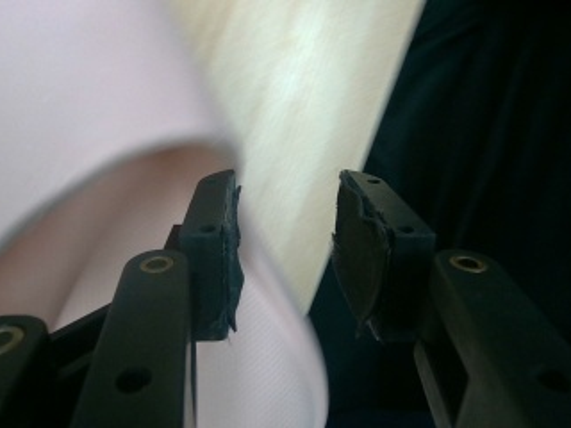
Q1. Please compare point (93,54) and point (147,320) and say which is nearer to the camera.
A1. I'd say point (147,320).

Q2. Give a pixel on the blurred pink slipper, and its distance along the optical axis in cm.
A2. (18,115), 14 cm

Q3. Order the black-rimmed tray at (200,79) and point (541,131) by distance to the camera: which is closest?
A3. The camera can't see the black-rimmed tray from here.

